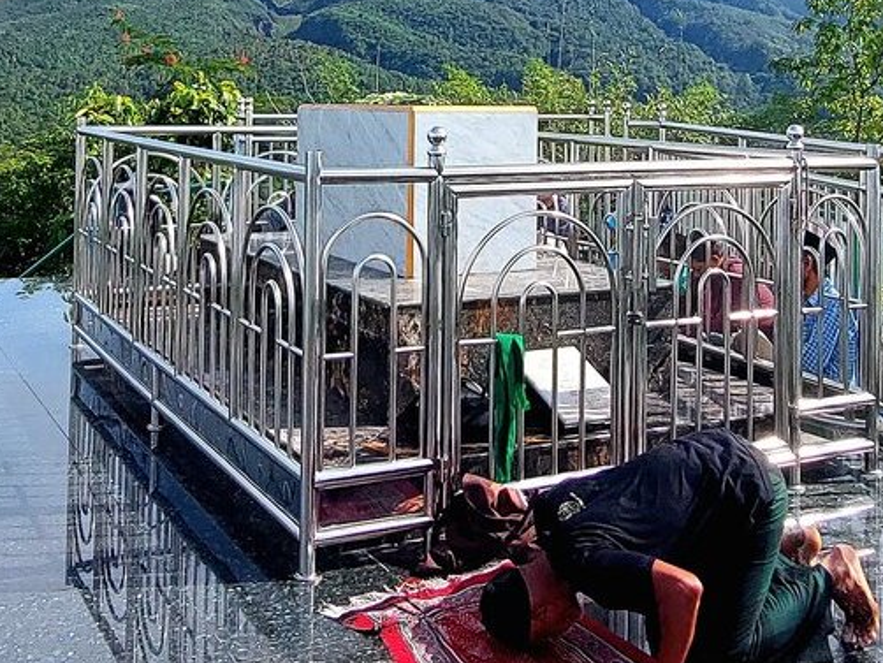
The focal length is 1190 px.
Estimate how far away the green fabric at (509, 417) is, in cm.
304.9
